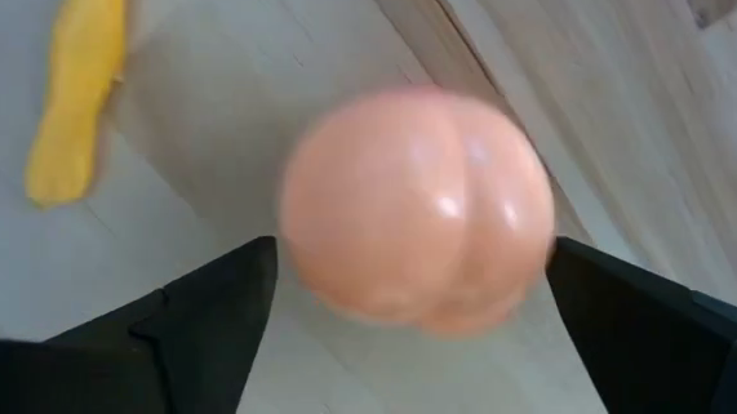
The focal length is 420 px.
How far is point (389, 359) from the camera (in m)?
0.139
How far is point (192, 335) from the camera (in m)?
0.066
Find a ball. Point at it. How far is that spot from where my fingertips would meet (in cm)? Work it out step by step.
Where the fingertips would meet: at (423, 259), depth ~ 11.0 cm
Ball: at (306, 228), depth ~ 9.2 cm
Ahead = object depth - fingertip depth = 9.2 - 11.0 = -1.8 cm
Right of the fingertips ~ -2.7 cm
Down from the fingertips ~ -1.0 cm
Distance = sqrt(ahead**2 + right**2 + down**2) = sqrt((-1.8)**2 + (-2.7)**2 + (-1.0)**2) = 3.4 cm
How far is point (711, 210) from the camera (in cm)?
11.4
